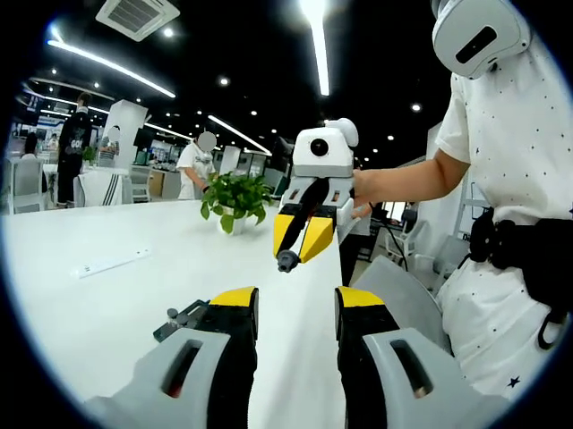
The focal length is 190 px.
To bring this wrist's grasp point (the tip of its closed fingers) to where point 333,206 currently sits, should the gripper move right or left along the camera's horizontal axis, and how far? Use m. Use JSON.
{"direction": "right", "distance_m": 0.039}

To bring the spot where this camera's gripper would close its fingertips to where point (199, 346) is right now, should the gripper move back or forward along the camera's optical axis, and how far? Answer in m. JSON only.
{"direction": "back", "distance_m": 0.065}

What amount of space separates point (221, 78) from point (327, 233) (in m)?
3.714

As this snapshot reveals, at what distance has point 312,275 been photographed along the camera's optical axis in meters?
0.623

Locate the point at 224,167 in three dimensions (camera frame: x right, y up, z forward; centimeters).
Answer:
(-194.5, 114.9, 504.6)

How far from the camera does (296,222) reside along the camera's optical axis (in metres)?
0.193

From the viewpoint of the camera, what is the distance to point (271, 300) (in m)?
0.424

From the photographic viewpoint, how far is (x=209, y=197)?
0.771 m

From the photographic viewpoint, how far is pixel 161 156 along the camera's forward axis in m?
4.668

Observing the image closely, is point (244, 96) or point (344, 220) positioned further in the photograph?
point (244, 96)

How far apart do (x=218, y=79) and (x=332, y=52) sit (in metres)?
2.191

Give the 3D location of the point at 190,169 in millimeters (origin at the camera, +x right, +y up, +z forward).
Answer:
(-890, 335, 1446)

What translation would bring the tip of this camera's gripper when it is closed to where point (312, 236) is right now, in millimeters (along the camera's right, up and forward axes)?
(14, 33, 51)

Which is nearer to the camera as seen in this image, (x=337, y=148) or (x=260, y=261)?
(x=337, y=148)

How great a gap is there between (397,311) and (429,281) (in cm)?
175.6

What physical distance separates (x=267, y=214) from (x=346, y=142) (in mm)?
1364

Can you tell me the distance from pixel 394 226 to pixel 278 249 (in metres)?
2.841

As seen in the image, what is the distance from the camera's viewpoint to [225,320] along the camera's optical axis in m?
0.070

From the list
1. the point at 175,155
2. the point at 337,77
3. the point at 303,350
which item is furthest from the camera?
the point at 175,155

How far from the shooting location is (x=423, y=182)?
0.286 metres

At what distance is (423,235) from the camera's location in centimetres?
184.1

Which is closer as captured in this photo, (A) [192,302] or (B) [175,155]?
(A) [192,302]

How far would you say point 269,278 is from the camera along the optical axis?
541 millimetres

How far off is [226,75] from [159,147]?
3.610 m

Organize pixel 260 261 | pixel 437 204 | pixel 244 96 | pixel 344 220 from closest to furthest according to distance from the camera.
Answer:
pixel 344 220 < pixel 260 261 < pixel 437 204 < pixel 244 96

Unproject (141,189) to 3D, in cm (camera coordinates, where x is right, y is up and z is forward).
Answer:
(-242.0, 28.8, 230.9)

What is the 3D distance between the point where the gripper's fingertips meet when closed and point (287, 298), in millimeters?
378
